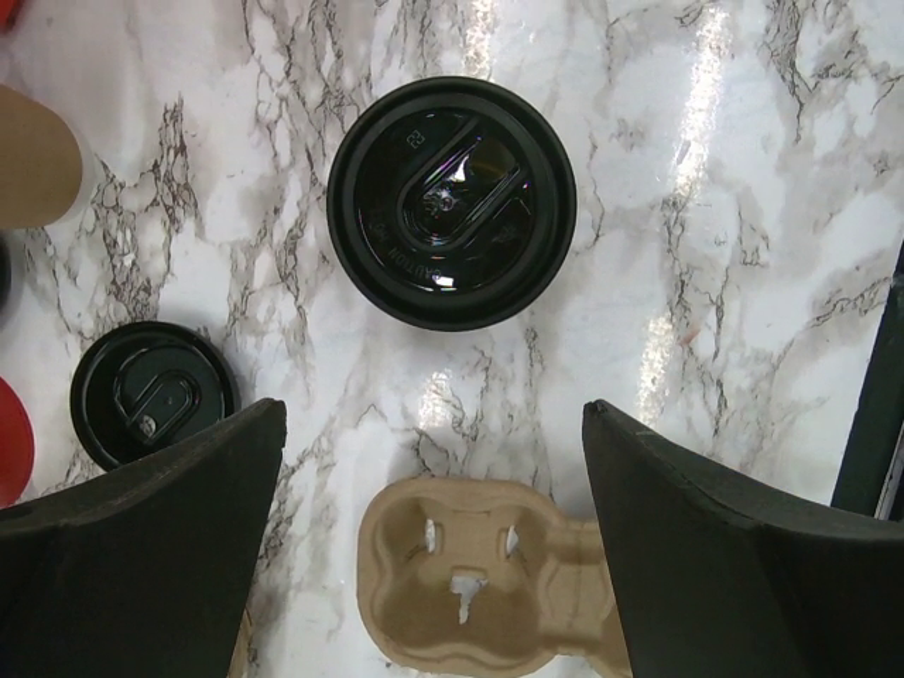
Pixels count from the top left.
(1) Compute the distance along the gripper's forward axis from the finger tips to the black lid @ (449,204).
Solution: Along the gripper's pointing direction, the black lid @ (449,204) lies ahead of the fingertips by 0.075 meters.
